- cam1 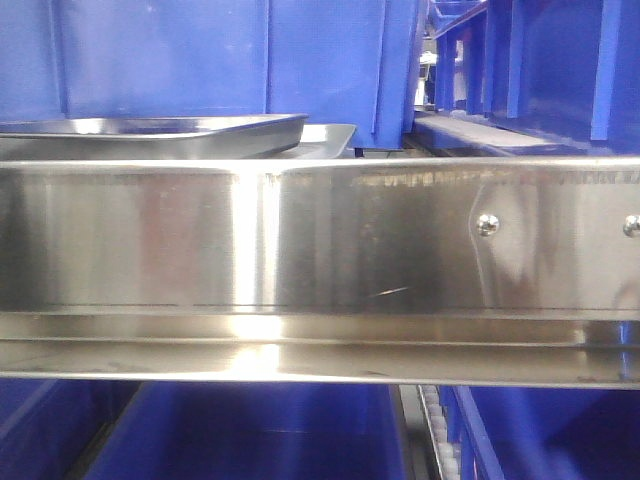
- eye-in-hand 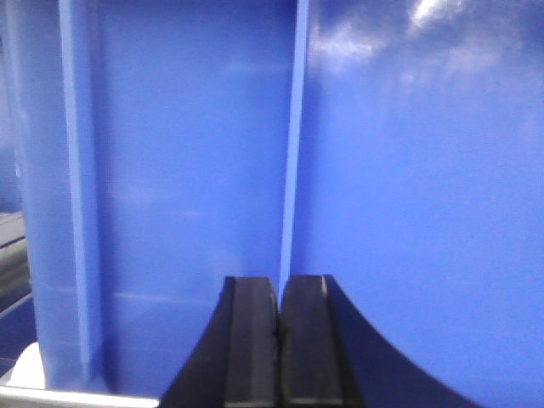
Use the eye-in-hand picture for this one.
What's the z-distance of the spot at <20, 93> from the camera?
The depth is 13.7 centimetres.
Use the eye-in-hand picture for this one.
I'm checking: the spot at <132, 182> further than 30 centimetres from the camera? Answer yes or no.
no
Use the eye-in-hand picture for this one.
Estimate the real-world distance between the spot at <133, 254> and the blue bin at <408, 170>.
10.0 centimetres or so.
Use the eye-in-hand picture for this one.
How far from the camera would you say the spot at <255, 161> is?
Estimated at 14.0 centimetres.
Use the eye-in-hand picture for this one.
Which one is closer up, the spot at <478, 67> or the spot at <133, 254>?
It's the spot at <478, 67>.
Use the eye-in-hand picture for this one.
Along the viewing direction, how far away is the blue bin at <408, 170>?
Close to 14.0 centimetres.
